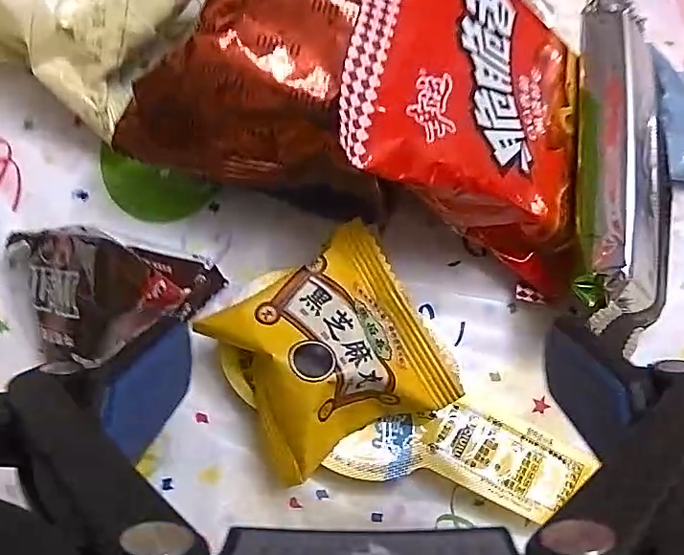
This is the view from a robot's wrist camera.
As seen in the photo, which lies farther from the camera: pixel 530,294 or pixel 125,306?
Looks like pixel 530,294.

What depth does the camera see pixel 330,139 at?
The camera is 18.5 centimeters from pixel 330,139.

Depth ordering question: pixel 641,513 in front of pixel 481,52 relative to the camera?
Yes.

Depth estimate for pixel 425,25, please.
Its depth is about 18.6 centimeters.

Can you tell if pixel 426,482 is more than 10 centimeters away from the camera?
Yes.

